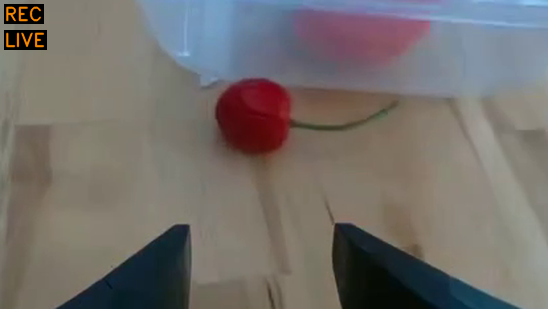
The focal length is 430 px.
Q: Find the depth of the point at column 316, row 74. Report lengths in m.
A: 0.166 m
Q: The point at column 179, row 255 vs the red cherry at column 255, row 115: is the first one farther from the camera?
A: no
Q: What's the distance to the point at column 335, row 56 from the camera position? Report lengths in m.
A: 0.154 m
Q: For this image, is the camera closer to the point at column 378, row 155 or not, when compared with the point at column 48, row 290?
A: no
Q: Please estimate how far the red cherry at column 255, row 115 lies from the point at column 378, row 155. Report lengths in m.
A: 0.052 m
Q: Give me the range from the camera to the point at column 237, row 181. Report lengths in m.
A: 0.151 m
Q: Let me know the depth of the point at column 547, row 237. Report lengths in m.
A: 0.160 m
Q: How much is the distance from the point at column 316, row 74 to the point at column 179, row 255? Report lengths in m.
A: 0.101 m
